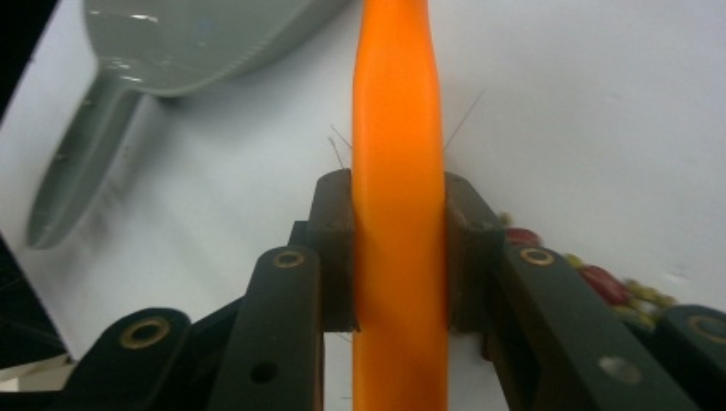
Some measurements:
The handle at (79, 166) width? Answer in millimeters. -> 25
How long is the handle at (79, 166) please? Answer in millimeters. -> 98
Need depth of the handle at (79, 166) from the camera. Answer in millimeters. -> 185
